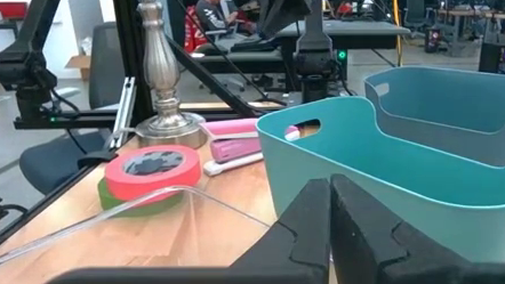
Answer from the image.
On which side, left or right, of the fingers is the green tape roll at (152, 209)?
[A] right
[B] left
B
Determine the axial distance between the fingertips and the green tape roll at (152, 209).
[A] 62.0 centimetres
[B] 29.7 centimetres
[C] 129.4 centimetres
B
